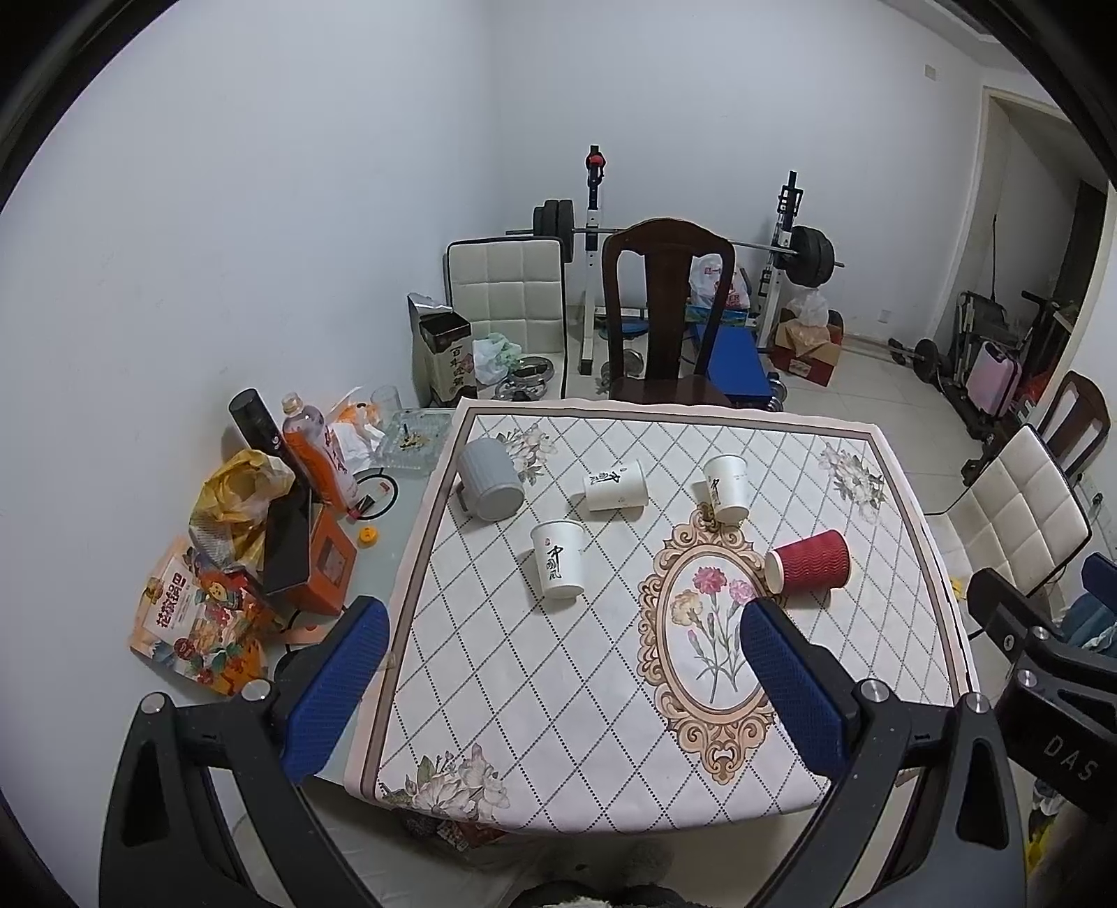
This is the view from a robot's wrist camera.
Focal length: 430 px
In 'from the camera, the floral medallion at pixel 711,701 is on the ___ of the grey cup at pixel 490,493', which option is incorrect, right or left?
Answer:
left
Which of the floral medallion at pixel 711,701 or the grey cup at pixel 490,493 sits with a smaller gap to the image's lower border?
Answer:
the floral medallion
If a robot that mixes up left and right were told to grab the one on the left in this view, which of the floral medallion at pixel 711,701 or the grey cup at pixel 490,493 would it grab?
Answer:
the floral medallion
To centre the red cup at pixel 816,562 in the shot, which way should the camera pan, right or left?
Answer:
right
If the bottle at pixel 308,436 gets towed away from the middle of the image, which side goes first, right or left?
Answer:
left
An arrow drawn on the photo from the red cup at pixel 816,562 to the bottle at pixel 308,436 points which way horizontally, left or right?
Answer:
left
